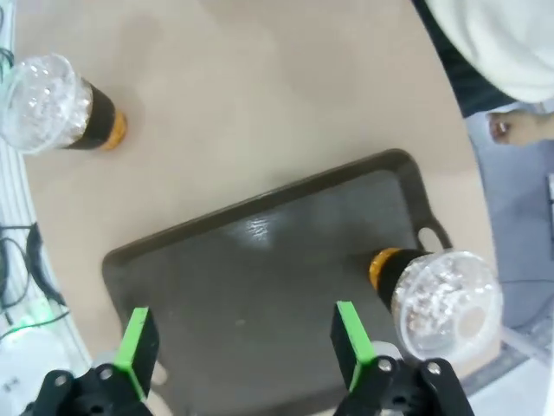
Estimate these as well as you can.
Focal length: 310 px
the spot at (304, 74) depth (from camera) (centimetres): 34.2
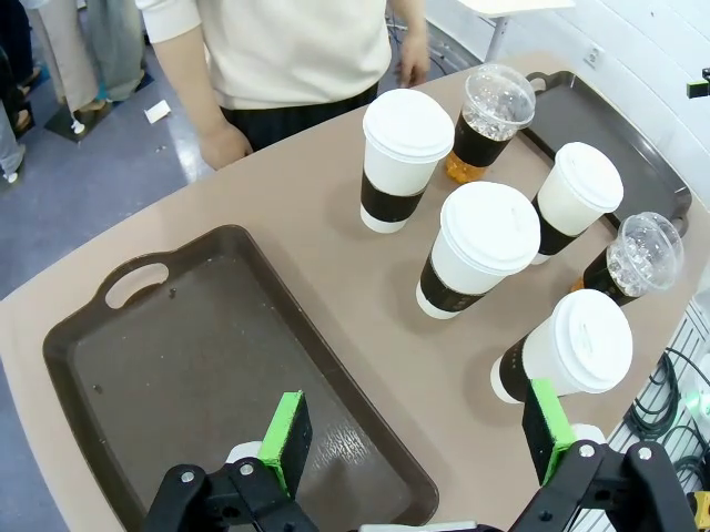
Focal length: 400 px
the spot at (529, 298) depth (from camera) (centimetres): 48.4
